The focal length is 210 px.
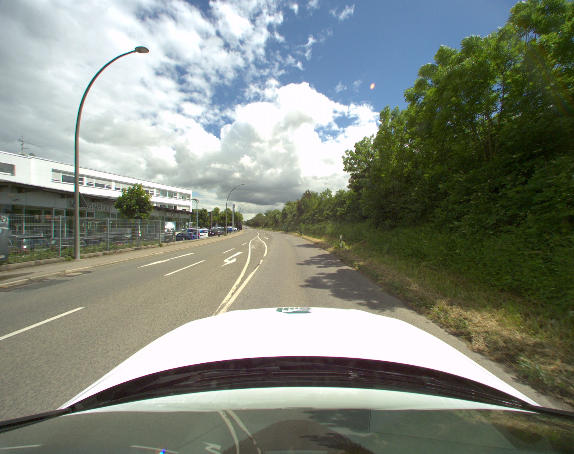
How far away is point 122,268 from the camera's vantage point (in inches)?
341

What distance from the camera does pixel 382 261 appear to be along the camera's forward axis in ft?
27.1

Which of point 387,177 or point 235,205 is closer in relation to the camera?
point 387,177

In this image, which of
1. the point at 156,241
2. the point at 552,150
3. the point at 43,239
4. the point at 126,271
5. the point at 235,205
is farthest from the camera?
the point at 235,205

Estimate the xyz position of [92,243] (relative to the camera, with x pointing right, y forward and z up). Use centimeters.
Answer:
(-1051, 1138, -92)

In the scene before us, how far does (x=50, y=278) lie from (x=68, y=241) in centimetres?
407

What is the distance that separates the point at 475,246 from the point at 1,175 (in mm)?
45221

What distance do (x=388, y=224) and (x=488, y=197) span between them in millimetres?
4953

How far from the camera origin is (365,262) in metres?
8.30

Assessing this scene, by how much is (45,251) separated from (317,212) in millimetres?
31707

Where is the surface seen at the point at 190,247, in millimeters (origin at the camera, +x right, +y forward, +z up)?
(-8252, 17650, -1795)

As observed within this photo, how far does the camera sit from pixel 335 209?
25.6 meters

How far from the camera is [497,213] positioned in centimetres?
537

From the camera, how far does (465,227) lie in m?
5.81

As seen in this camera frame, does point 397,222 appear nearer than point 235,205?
Yes

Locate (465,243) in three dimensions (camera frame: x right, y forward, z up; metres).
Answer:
(4.76, 5.86, -0.48)

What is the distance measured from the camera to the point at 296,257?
10.6 m

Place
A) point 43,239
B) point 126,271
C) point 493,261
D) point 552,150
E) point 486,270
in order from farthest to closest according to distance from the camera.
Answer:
point 43,239 → point 126,271 → point 552,150 → point 486,270 → point 493,261

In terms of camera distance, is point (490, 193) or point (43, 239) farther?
point (43, 239)

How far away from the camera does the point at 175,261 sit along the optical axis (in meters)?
10.4

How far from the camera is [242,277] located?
6.65 m

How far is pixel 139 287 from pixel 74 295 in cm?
130

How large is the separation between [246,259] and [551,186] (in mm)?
9941
